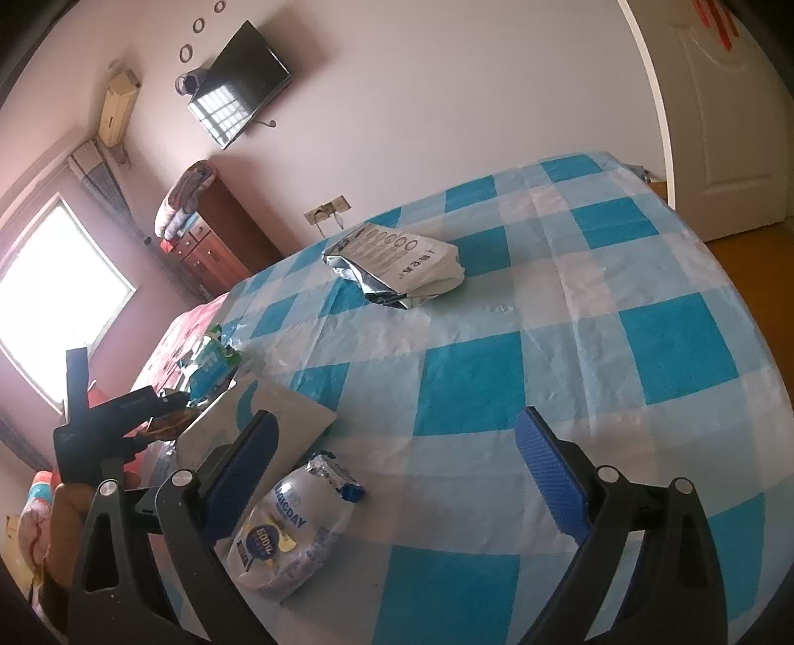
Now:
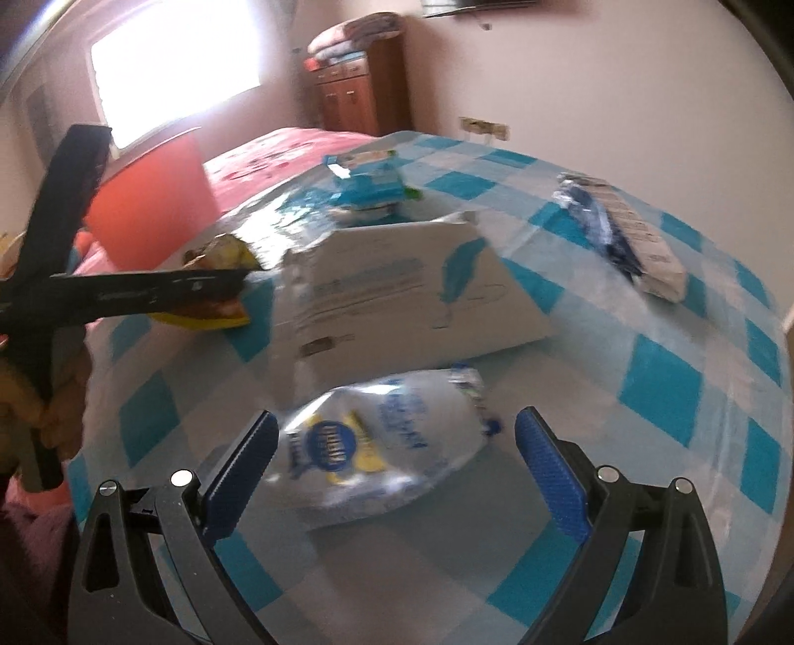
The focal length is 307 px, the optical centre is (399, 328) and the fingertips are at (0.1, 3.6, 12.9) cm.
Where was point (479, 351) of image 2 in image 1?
[298, 456]
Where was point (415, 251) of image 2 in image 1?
[219, 424]
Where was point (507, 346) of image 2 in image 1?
[308, 447]
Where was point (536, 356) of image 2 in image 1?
[331, 443]
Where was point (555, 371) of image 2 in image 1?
[350, 446]
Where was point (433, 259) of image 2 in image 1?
[230, 423]
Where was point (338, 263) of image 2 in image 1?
[191, 457]
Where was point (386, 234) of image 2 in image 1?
[202, 422]
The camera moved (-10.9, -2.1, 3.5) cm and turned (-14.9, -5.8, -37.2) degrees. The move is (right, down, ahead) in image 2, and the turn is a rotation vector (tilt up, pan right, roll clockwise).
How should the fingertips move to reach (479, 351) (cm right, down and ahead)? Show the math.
Same point in image 1: (298, 456)
Lens distortion: too large to triangulate
Estimated depth ≈ 13.7 cm
Right of the camera = (x − centre x) × depth / focal length = (479 − 399) × 13.7 / 307 = 3.6 cm
Down from the camera = (y − centre y) × depth / focal length = (351 − 328) × 13.7 / 307 = 1.0 cm
Offset = (right, down, depth) − fingertips = (3.6, 1.0, 13.7) − (0.1, 3.6, 12.9) = (3.5, -2.6, 0.8) cm
Would the fingertips close on that exact spot? no
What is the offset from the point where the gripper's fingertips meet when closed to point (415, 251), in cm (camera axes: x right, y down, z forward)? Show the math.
Same point in image 1: (219, 424)
Lens distortion: too large to triangulate
Estimated depth ≈ 14.6 cm
Right of the camera = (x − centre x) × depth / focal length = (415 − 399) × 14.6 / 307 = 0.8 cm
Down from the camera = (y − centre y) × depth / focal length = (251 − 328) × 14.6 / 307 = -3.7 cm
Offset = (right, down, depth) − fingertips = (0.8, -3.7, 14.6) − (0.1, 3.6, 12.9) = (0.7, -7.3, 1.7) cm
Would the fingertips close on that exact spot? no
